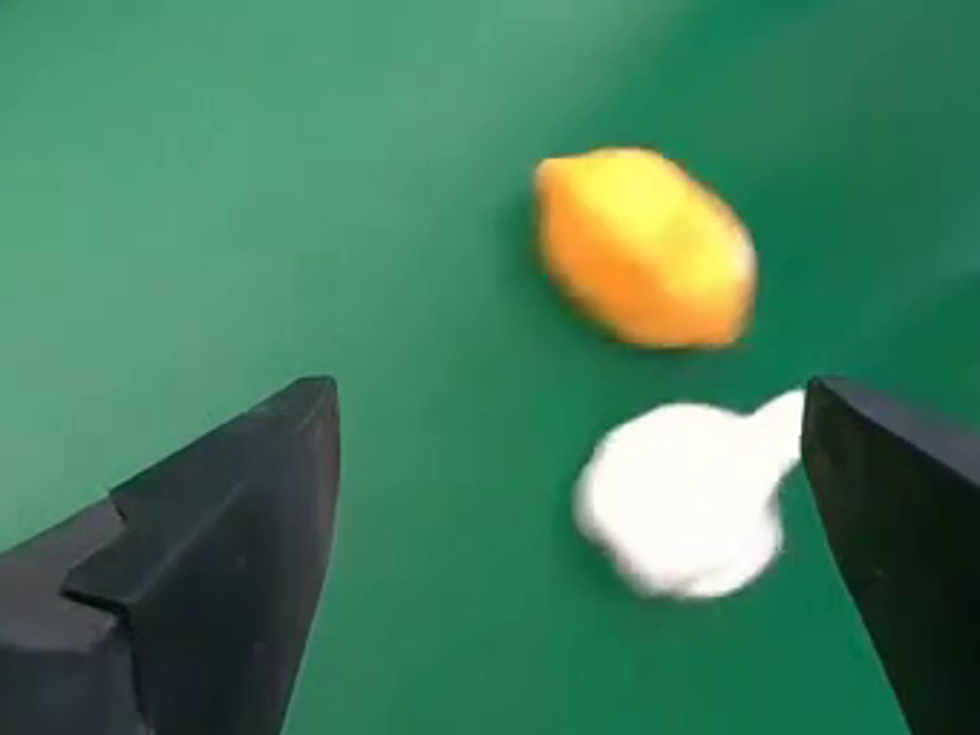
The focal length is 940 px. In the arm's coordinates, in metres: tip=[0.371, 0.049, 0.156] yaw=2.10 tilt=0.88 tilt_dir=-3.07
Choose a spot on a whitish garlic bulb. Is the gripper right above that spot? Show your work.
Whitish garlic bulb: at (687, 500)
Spot straight below the gripper: (235, 568)
Gap right in the picture ≈ 0.115 m
Gap up in the picture ≈ 0.021 m
Picture right, in the arm's axes = (cos(yaw), sin(yaw)) = (cos(2.10), sin(2.10)) = (-0.505, 0.863)
Picture up, in the arm's axes = (-sin(yaw), cos(yaw)) = (-0.863, -0.505)
Move = gap right * picture right + gap up * picture up = 0.115 * (-0.505, 0.863) + 0.021 * (-0.863, -0.505) = (-0.076, 0.089) m
New position = tip + move = (0.371, 0.049) + (-0.076, 0.089) = (0.295, 0.138) m
Distance to move = sqrt((-0.076)^2 + 0.089^2) = 0.117 m
Lined up (within 0.02 m)? 0.117 >= 0.02, so no
